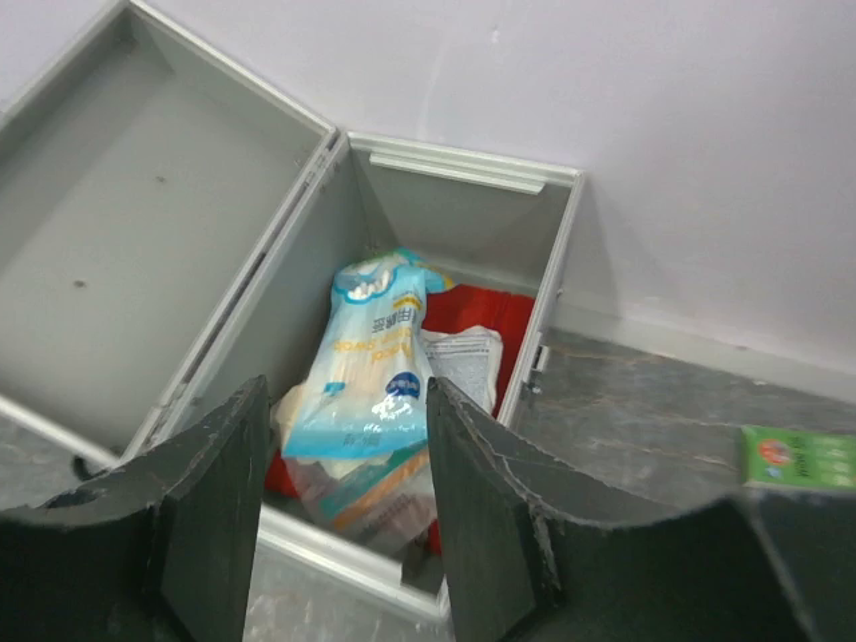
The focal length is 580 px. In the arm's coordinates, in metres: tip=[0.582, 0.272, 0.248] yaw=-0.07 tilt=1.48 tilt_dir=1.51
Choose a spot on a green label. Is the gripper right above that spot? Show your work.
Green label: pixel (807, 460)
Where the gripper would land: (412, 566)
Offset right in the picture: about 0.225 m
Offset up in the picture: about 0.046 m
Picture right, in the arm's axes = (cos(yaw), sin(yaw)) = (cos(-0.07), sin(-0.07)) = (0.998, -0.070)
Picture up, in the arm's axes = (-sin(yaw), cos(yaw)) = (0.070, 0.998)
Move = offset right * picture right + offset up * picture up = 0.225 * (0.998, -0.070) + 0.046 * (0.070, 0.998) = (0.228, 0.030) m
Target = tip + move = (0.582, 0.272) + (0.228, 0.030) = (0.810, 0.302) m
Distance to move = sqrt(0.228^2 + 0.030^2) = 0.230 m
Lined up (within 0.02 m)? 0.230 >= 0.02, so no
